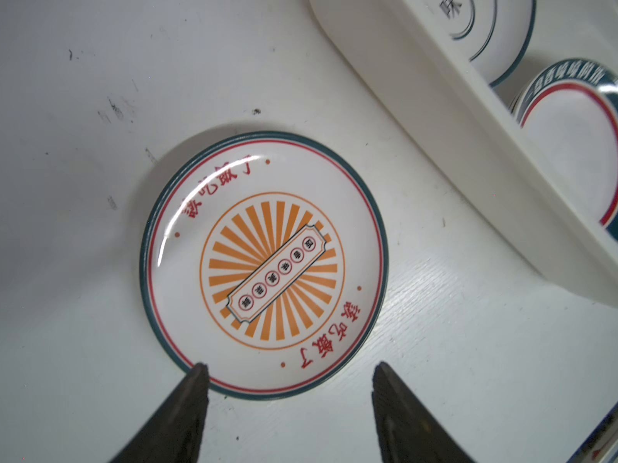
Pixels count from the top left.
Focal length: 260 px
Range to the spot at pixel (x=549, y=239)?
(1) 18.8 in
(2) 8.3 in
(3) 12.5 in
(2)
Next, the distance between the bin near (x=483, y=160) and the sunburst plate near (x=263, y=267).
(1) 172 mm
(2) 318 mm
(1)
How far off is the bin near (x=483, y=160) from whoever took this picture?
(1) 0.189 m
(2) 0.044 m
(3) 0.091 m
(1)
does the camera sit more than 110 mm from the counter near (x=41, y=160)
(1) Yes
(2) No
(1)
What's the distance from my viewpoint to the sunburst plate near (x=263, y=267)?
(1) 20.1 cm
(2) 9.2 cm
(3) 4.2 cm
(1)
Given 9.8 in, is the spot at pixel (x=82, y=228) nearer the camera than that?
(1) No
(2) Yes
(2)
